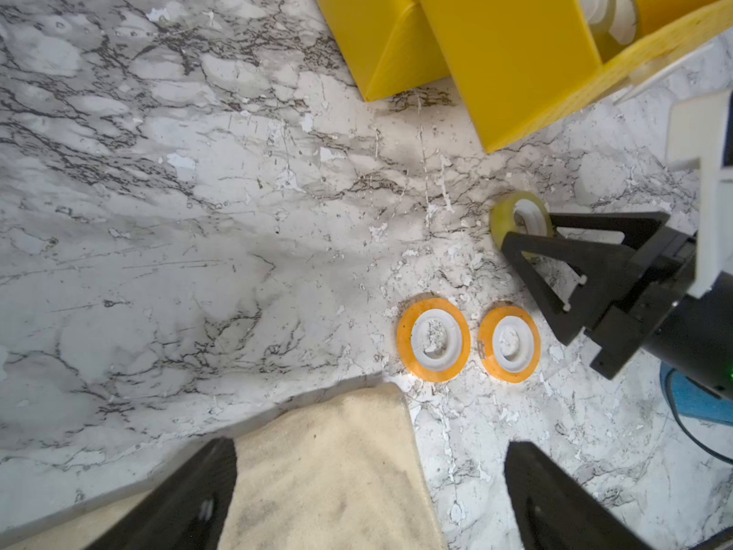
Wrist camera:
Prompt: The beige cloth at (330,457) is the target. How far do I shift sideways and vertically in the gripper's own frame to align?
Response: left by 2.3 centimeters, down by 8.1 centimeters

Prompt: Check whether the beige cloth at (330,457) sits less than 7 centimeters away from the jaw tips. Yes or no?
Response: no

